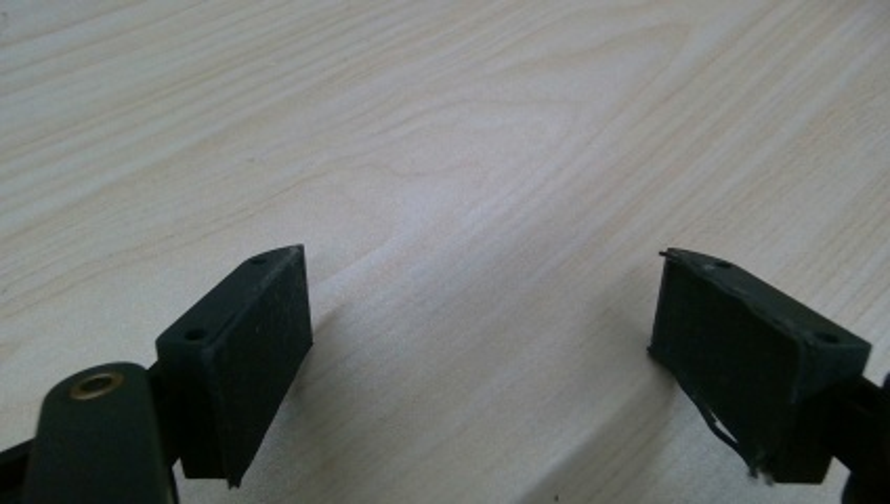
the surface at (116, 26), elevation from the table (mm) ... 0
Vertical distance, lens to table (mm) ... 105
